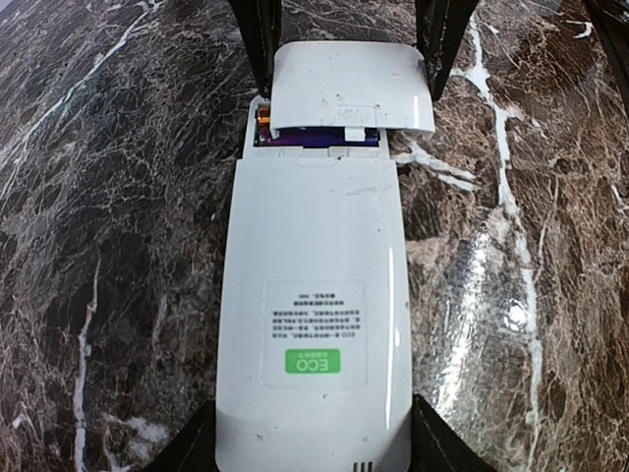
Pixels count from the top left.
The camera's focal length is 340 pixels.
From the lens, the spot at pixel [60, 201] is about 131 millimeters away.
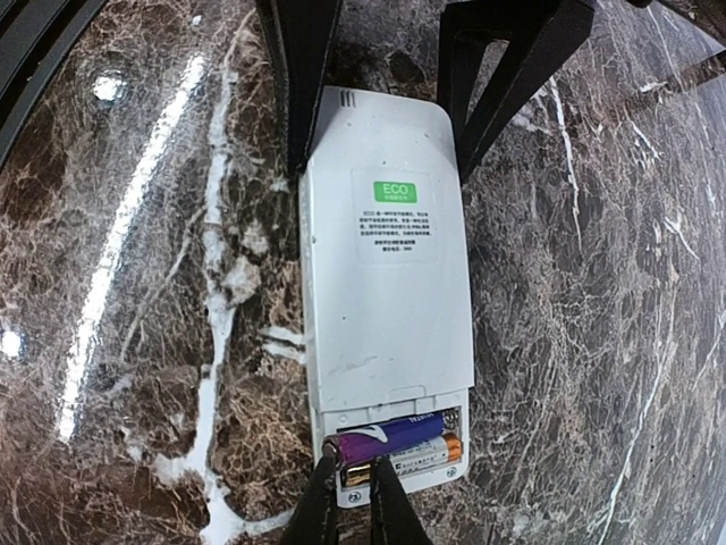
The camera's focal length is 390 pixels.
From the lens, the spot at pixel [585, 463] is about 163 millimeters away.
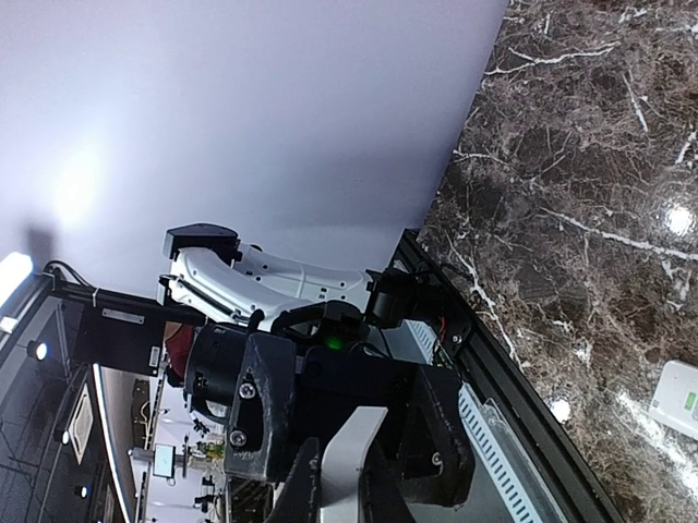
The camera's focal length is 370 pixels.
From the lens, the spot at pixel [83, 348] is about 756 millimeters away.
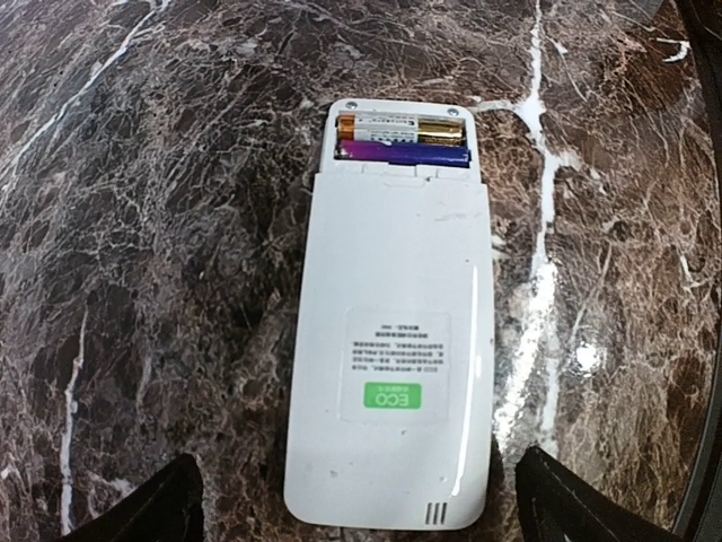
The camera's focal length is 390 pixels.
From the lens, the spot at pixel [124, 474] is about 106 millimeters away.
